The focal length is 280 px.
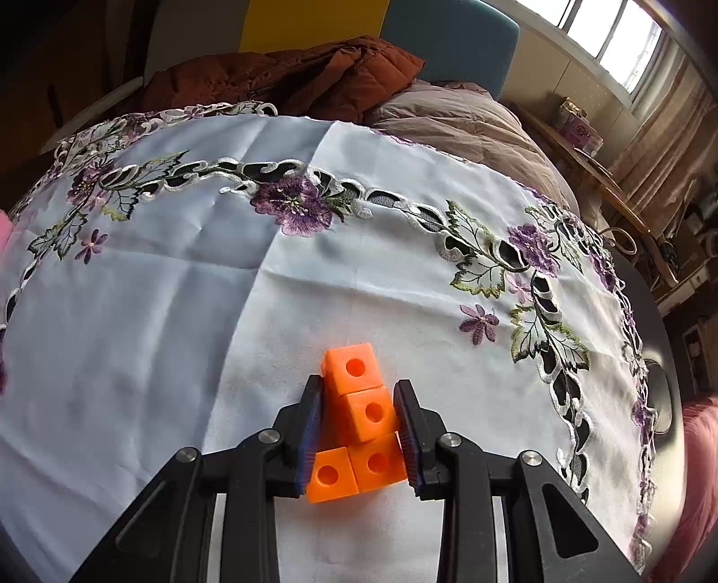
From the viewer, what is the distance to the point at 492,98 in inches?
20.66

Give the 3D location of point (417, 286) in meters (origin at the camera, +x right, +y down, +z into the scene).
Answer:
(0.035, -0.016, 0.159)

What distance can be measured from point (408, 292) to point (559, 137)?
975 mm

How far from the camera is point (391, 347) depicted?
0.14 m

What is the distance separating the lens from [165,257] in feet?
0.43

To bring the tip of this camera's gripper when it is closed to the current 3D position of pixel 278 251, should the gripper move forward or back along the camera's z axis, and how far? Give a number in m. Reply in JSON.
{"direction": "forward", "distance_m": 0.019}

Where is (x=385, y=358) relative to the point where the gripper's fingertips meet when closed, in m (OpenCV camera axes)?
(0.013, -0.014, 0.006)

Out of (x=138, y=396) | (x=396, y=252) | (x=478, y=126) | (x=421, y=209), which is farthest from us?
(x=478, y=126)

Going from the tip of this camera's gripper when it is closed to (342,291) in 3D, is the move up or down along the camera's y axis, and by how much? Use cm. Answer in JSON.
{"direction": "up", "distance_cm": 4.8}

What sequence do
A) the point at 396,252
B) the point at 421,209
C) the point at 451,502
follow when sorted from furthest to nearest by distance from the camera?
the point at 421,209 > the point at 396,252 > the point at 451,502

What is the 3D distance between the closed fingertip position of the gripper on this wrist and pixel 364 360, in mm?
24

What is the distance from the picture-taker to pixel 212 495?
6.1cm

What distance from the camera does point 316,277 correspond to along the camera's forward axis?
0.15 meters

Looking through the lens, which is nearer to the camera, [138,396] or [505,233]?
[138,396]

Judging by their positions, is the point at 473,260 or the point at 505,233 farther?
the point at 505,233

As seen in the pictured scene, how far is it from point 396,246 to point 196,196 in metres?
0.14

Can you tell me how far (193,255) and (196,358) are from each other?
0.06 meters

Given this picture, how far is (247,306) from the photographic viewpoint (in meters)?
0.13

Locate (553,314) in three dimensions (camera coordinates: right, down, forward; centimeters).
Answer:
(15.4, 0.0, 17.8)

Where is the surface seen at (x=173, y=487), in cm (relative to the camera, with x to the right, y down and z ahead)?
(-4.9, 4.6, 5.0)

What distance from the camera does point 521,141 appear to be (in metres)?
0.33

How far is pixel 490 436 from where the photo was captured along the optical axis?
12.5 cm

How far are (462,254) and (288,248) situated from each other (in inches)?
4.61

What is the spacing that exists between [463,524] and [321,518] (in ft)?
0.24

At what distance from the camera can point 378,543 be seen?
0.292 ft

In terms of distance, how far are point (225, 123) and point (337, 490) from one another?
0.32 m

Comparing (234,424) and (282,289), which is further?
(282,289)
